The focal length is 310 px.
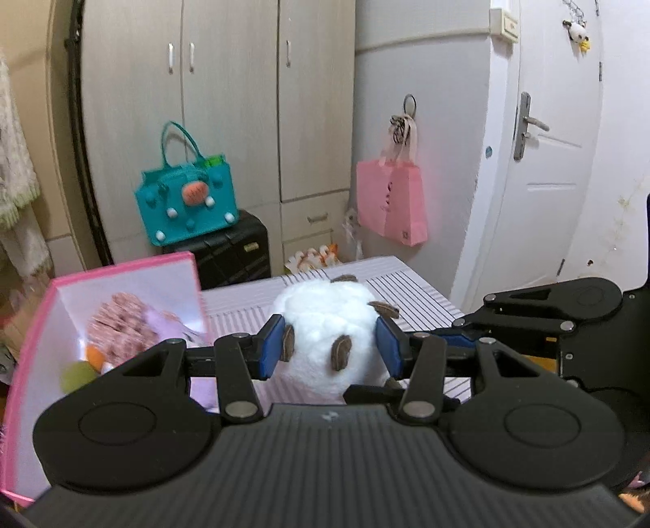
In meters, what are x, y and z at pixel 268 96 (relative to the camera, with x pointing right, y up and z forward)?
(-0.206, 0.545, 0.957)

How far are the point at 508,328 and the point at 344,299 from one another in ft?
0.282

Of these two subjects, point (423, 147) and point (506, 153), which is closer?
point (506, 153)

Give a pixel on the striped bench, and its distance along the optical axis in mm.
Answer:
(410, 280), 489 mm

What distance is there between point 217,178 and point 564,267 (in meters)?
1.710

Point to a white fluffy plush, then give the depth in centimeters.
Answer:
(329, 321), 13.8 centimeters

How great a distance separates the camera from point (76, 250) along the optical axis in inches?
34.14

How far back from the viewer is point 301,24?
875mm

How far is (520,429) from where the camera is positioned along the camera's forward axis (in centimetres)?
4.4

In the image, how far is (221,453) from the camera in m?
0.043

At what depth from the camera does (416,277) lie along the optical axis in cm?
49.7

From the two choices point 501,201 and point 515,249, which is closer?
point 501,201

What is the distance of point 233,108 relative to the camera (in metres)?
0.911

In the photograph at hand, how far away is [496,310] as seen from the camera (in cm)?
15.2

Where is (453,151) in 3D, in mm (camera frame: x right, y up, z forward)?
(367, 290, 795)

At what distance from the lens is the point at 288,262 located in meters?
1.324

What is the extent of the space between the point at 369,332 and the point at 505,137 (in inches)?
33.22

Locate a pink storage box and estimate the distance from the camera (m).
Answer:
[122, 272], 0.300 m

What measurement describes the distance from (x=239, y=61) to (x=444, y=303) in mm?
949

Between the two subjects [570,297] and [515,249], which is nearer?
[570,297]
